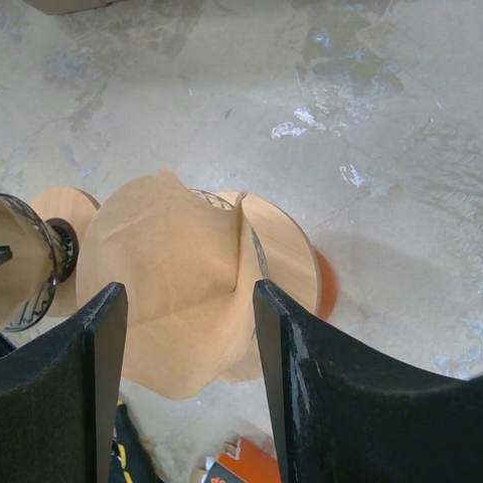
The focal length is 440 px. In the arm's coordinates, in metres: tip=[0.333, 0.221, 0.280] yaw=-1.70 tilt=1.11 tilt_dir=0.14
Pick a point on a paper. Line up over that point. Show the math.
Paper: at (166, 244)
Going straight down, the gripper lands at: (240, 331)
Error right in the picture ≈ -0.030 m
Error up in the picture ≈ 0.040 m
Picture right, in the arm's axes = (cos(yaw), sin(yaw)) = (cos(-1.70), sin(-1.70)) = (-0.129, -0.992)
Picture up, in the arm's axes = (-sin(yaw), cos(yaw)) = (0.992, -0.129)
Move = error right × picture right + error up × picture up = -0.030 × (-0.129, -0.992) + 0.040 × (0.992, -0.129) = (0.044, 0.025) m
New position = tip + move = (0.333, 0.221) + (0.044, 0.025) = (0.377, 0.246) m
Length of the move = √(0.044² + 0.025²) = 0.051 m
Lined up before moving (within 0.02 m)? 0.051 ≥ 0.02, so no
